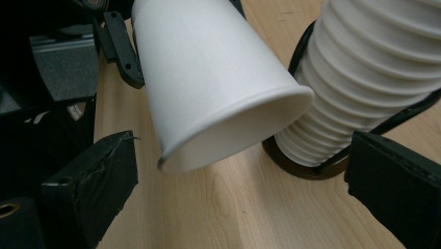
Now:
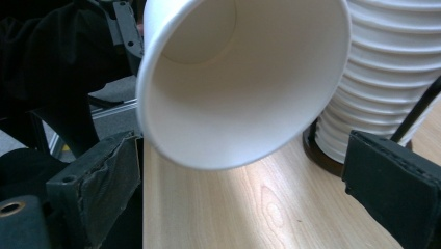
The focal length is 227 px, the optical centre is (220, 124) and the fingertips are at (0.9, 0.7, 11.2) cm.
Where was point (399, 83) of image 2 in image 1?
[359, 111]
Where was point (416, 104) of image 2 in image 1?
[371, 130]
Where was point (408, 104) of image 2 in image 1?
[362, 129]
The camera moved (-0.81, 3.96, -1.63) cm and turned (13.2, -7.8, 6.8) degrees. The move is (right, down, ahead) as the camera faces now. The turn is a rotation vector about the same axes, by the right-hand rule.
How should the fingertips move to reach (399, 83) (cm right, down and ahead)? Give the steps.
Same point in image 1: (359, 111)
Lens distortion: small
Corrected for the turn = (359, 111) rotated by (-13.2, 7.8, -6.8) degrees = (407, 145)
Disparity in y = 145 - 83 = 62 px
Pixels from centre = 145 - 124 = 21 px
Depth = (focal length * move down - pixels from centre * move ahead) / disparity = (227 * 3.96 - 21 * (-1.63)) / 62 = (898.92 - (-34.23)) / 62 = 933.15 / 62 = 15.1 cm
Right of the camera ~ 12.1 cm
Down from the camera ~ -2.7 cm
From the fingertips = (right, down, depth) - fingertips = (12.1, -2.7, 15.1) - (0.9, 0.7, 11.2) = (11.2, -3.4, 3.9) cm
Between the fingers? no
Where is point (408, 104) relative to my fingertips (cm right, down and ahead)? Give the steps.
Same point in image 1: (362, 129)
Lens distortion: small
Corrected for the turn = (362, 129) rotated by (-13.2, 7.8, -6.8) degrees = (417, 164)
Disparity in y = 164 - 104 = 60 px
Pixels from centre = 164 - 124 = 40 px
Depth = (focal length * move down - pixels from centre * move ahead) / disparity = (227 * 3.96 - 40 * (-1.63)) / 60 = (898.92 - (-65.2)) / 60 = 964.12 / 60 = 16.1 cm
Right of the camera ~ 13.5 cm
Down from the camera ~ -1.4 cm
From the fingertips = (right, down, depth) - fingertips = (13.5, -1.4, 16.1) - (0.9, 0.7, 11.2) = (12.6, -2.1, 4.9) cm
Between the fingers? no
